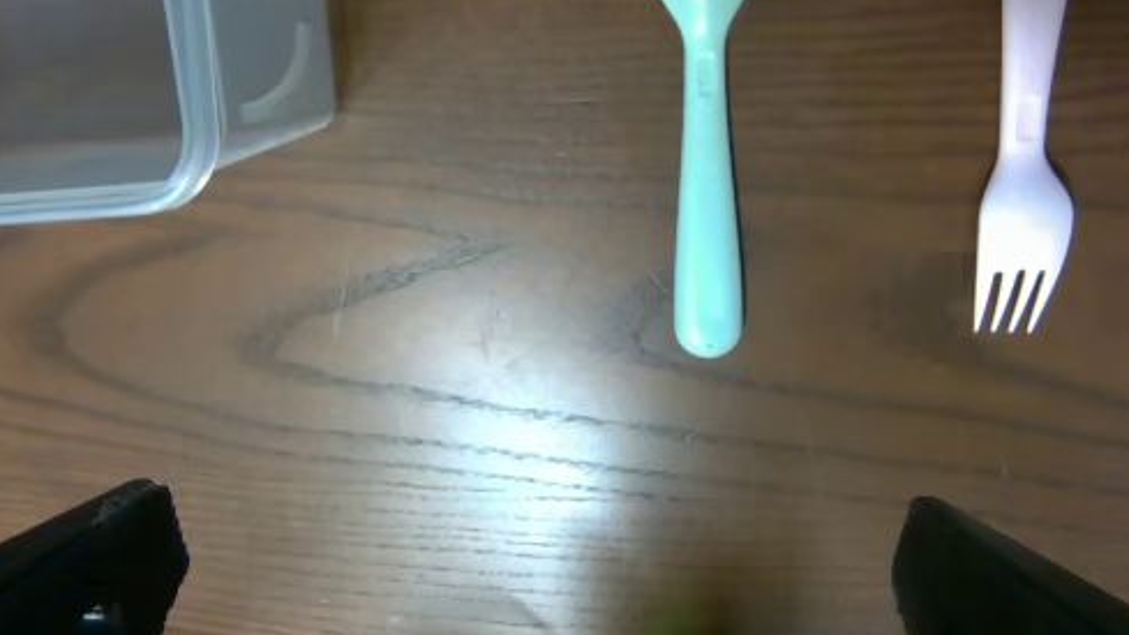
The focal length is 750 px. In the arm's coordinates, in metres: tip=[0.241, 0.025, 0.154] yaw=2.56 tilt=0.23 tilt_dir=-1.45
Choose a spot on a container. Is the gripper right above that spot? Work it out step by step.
Container: at (63, 49)
Where the gripper would land: (604, 259)
Gap right in the image ≈ -0.197 m
Gap up in the image ≈ 0.068 m
Image right, in the arm's axes = (cos(yaw), sin(yaw)) = (cos(2.56), sin(2.56)) = (-0.836, 0.549)
Image up, in the arm's axes = (-sin(yaw), cos(yaw)) = (-0.549, -0.836)
Move = gap right × image right + gap up × image up = -0.197 × (-0.836, 0.549) + 0.068 × (-0.549, -0.836) = (0.127, -0.165) m
New position = tip + move = (0.241, 0.025) + (0.127, -0.165) = (0.368, -0.140) m
Length of the move = √(0.127² + (-0.165)²) = 0.208 m
Lined up (within 0.02 m)? 0.208 ≥ 0.02, so no
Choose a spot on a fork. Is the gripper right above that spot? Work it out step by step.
Fork: at (1028, 202)
Where the gripper would land: (604, 259)
Gap right in the image ≈ 0.126 m
Gap up in the image ≈ 0.025 m
Image right, in the arm's axes = (cos(yaw), sin(yaw)) = (cos(2.56), sin(2.56)) = (-0.836, 0.549)
Image up, in the arm's axes = (-sin(yaw), cos(yaw)) = (-0.549, -0.836)
Move = gap right × image right + gap up × image up = 0.126 × (-0.836, 0.549) + 0.025 × (-0.549, -0.836) = (-0.119, 0.048) m
New position = tip + move = (0.241, 0.025) + (-0.119, 0.048) = (0.122, 0.073) m
Length of the move = √((-0.119)² + 0.048²) = 0.128 m
Lined up (within 0.02 m)? 0.128 ≥ 0.02, so no
